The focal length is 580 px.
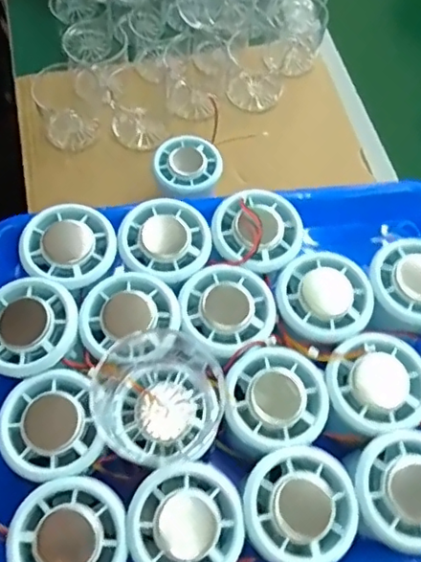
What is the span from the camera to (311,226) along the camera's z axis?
424mm

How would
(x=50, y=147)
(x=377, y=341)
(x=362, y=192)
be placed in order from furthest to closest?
(x=50, y=147)
(x=362, y=192)
(x=377, y=341)

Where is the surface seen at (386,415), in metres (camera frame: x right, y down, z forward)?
(0.095, 0.073, 0.316)

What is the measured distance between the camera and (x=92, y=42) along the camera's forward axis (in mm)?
623

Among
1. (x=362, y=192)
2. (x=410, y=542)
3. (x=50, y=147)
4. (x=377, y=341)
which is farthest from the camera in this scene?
(x=50, y=147)

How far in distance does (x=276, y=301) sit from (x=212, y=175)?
0.163m

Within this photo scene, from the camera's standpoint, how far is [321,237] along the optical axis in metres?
0.428

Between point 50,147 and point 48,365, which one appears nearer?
point 48,365

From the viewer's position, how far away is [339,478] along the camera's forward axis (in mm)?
297

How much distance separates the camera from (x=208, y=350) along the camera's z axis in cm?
32.5

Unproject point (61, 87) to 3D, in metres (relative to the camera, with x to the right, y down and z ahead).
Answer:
(-0.152, -0.197, 0.586)

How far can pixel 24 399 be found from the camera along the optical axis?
0.303 metres

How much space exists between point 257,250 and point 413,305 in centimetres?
9.8

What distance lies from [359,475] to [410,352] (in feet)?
0.256

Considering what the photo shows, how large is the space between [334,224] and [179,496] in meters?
0.229

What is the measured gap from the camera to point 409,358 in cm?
33.2

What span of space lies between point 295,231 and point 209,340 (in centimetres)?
9.4

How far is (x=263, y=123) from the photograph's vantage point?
57.1 centimetres

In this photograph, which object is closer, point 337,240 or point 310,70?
point 337,240

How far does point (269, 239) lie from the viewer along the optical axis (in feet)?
1.205

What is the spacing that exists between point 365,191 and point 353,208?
0.014 meters

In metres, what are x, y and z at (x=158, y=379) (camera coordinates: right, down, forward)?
(-0.028, 0.053, 0.313)

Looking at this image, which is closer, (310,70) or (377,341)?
(377,341)
